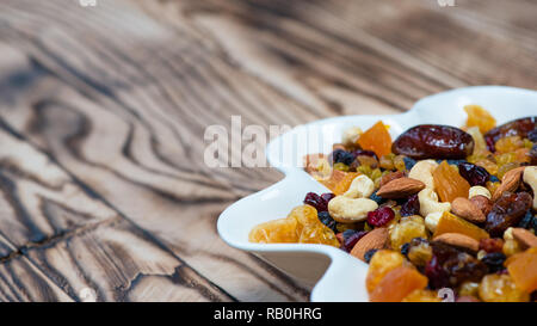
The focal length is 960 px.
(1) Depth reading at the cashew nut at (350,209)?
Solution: 17.4 inches
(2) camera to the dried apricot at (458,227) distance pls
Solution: 16.2 inches
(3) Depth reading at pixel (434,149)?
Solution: 18.9 inches
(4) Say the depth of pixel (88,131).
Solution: 25.2 inches
